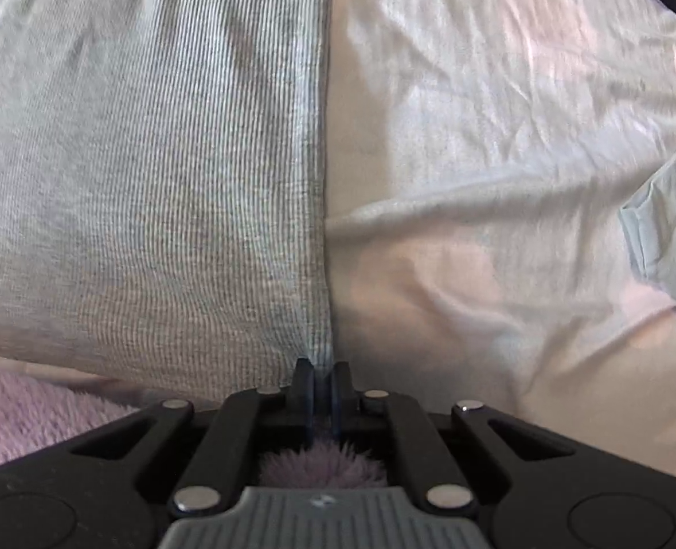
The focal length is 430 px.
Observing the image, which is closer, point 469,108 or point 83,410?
point 83,410

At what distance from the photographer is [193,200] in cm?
13.8

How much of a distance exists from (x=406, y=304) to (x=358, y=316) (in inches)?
0.82

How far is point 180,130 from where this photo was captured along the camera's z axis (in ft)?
0.457

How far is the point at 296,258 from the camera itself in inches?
5.59

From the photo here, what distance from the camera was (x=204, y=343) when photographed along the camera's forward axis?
13.9cm

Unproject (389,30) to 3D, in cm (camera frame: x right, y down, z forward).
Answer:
(2.5, -11.6, 17.9)

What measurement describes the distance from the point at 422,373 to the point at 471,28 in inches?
6.66

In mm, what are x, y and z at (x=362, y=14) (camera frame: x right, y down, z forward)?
(13, -124, 178)

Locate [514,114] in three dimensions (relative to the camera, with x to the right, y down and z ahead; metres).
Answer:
(0.085, -0.076, 0.182)

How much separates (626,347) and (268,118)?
20.5 cm

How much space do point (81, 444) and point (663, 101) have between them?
313 mm

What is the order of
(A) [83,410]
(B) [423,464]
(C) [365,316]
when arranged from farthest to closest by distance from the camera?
(C) [365,316] > (A) [83,410] > (B) [423,464]

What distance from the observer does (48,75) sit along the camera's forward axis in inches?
5.57

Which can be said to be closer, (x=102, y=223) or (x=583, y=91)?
(x=102, y=223)

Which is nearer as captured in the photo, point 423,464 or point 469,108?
point 423,464

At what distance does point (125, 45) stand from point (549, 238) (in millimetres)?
208

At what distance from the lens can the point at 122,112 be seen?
141 millimetres

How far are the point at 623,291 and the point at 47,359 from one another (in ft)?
0.872

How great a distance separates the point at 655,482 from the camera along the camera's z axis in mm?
51

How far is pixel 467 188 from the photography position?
6.97 inches

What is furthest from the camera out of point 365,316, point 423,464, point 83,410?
point 365,316

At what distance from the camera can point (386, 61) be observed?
0.178 meters
